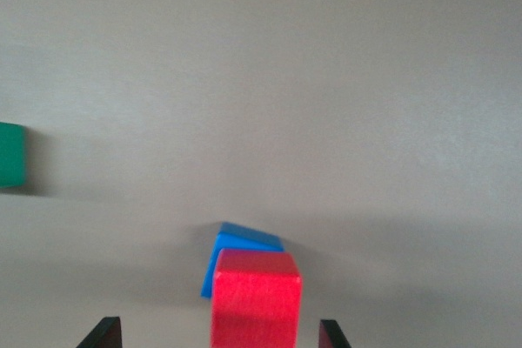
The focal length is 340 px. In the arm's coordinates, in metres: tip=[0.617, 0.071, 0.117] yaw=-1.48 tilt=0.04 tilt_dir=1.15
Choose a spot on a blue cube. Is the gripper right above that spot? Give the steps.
Blue cube: pixel (232, 236)
Where the gripper would land: (225, 317)
Error right in the picture ≈ 0.000 m
Error up in the picture ≈ 0.030 m
Picture right, in the arm's axes = (cos(yaw), sin(yaw)) = (cos(-1.48), sin(-1.48)) = (0.091, -0.996)
Picture up, in the arm's axes = (-sin(yaw), cos(yaw)) = (0.996, 0.091)
Move = error right × picture right + error up × picture up = 0.000 × (0.091, -0.996) + 0.030 × (0.996, 0.091) = (0.030, 0.003) m
Goal = tip + move = (0.617, 0.071) + (0.030, 0.003) = (0.647, 0.074) m
Distance to move = √(0.030² + 0.003²) = 0.030 m
Lined up (within 0.02 m)? 0.030 ≥ 0.02, so no
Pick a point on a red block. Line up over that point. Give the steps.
Red block: pixel (257, 284)
Where the gripper would land: (225, 317)
Error right in the picture ≈ 0.017 m
Error up in the picture ≈ 0.018 m
Picture right, in the arm's axes = (cos(yaw), sin(yaw)) = (cos(-1.48), sin(-1.48)) = (0.091, -0.996)
Picture up, in the arm's axes = (-sin(yaw), cos(yaw)) = (0.996, 0.091)
Move = error right × picture right + error up × picture up = 0.017 × (0.091, -0.996) + 0.018 × (0.996, 0.091) = (0.019, -0.015) m
Goal = tip + move = (0.617, 0.071) + (0.019, -0.015) = (0.636, 0.056) m
Distance to move = √(0.019² + (-0.015)²) = 0.024 m
Lined up to begin with (within 0.02 m)? 0.024 ≥ 0.02, so no
